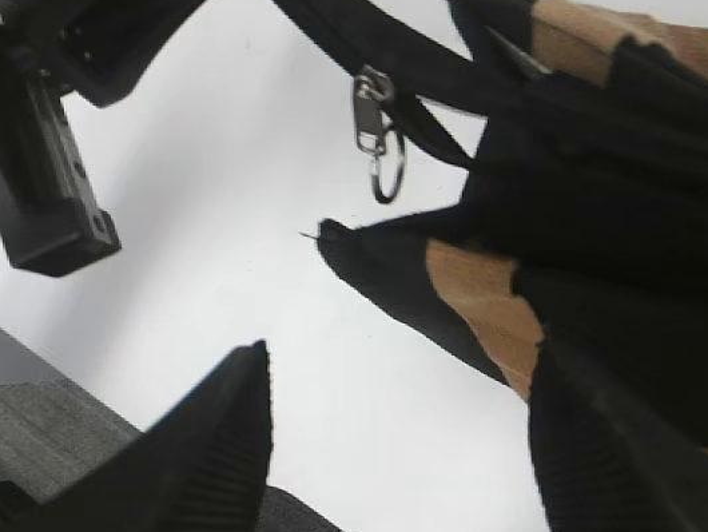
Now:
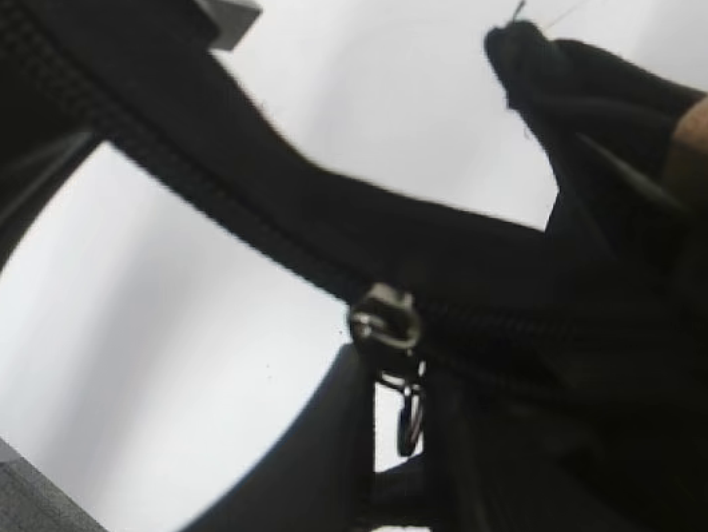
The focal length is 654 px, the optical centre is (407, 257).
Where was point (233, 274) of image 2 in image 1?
[219, 180]
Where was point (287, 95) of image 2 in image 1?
[273, 33]
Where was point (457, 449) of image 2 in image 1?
on the gripper
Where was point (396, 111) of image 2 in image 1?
hidden
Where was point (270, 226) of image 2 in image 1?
[317, 21]
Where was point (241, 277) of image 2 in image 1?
[226, 183]
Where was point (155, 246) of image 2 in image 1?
[151, 157]
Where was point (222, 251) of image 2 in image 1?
[211, 161]
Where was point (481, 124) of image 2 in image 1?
hidden
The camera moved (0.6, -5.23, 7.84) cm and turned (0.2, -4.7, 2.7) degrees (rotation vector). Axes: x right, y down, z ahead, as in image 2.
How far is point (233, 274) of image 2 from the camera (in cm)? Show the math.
Same point in image 1: (219, 180)
Lens distortion: small
Without the rotation = (219, 180) rotated by (-0.2, 4.7, -2.7) degrees = (273, 191)
Shift in y = 191 - 274 = -83 px
Pixels from centre = 191 - 257 = -66 px
Depth = (focal length * move down - pixels from centre * move ahead) / shift = (654 * (-5.23) - (-66) * 7.84) / (-83) = (-3420.42 - (-517.44)) / (-83) = -2902.98 / (-83) = 35.0 cm
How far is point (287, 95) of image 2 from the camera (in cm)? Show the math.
Same point in image 1: (273, 33)
Lens distortion: small
Without the rotation = (273, 33) rotated by (-0.2, 4.7, -2.7) degrees = (318, 44)
Shift in y = 44 - 95 = -51 px
Pixels from centre = 44 - 257 = -213 px
Depth = (focal length * move down - pixels from centre * move ahead) / shift = (654 * (-5.23) - (-213) * 7.84) / (-51) = (-3420.42 - (-1669.92)) / (-51) = -1750.5 / (-51) = 34.3 cm
